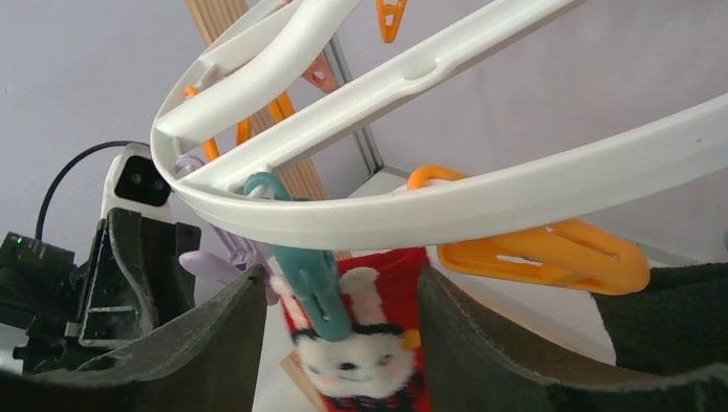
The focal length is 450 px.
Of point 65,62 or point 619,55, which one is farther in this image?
point 65,62

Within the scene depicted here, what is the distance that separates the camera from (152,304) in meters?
0.299

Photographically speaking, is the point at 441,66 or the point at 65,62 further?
the point at 65,62

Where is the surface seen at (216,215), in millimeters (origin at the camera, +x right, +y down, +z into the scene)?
(-46, 3, 139)

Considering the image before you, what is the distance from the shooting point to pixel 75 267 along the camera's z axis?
373 millimetres

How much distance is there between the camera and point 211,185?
0.496ft

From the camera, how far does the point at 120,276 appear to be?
0.312 metres

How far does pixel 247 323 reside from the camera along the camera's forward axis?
0.376 ft

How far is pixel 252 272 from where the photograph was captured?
0.133 meters

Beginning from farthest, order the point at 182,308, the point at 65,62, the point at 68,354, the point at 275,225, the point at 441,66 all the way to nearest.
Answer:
1. the point at 65,62
2. the point at 68,354
3. the point at 182,308
4. the point at 441,66
5. the point at 275,225

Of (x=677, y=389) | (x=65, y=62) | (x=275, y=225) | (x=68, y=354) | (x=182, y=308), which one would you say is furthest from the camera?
(x=65, y=62)

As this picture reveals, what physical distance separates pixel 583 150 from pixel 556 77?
0.546 metres

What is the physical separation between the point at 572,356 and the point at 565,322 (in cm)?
53.9

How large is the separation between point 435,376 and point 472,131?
66.5cm

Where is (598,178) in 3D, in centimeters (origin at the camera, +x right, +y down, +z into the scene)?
(4.5, -0.5, 8.9)

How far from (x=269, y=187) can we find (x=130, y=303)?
0.717 feet

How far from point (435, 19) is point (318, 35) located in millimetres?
516

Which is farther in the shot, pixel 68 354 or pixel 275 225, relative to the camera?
pixel 68 354

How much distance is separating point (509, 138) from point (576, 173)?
636 mm

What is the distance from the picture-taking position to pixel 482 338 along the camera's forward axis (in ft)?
0.287

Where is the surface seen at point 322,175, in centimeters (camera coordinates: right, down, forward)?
(-8.9, -6.4, 95.8)

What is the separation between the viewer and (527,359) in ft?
0.252

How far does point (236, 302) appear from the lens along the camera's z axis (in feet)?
0.348
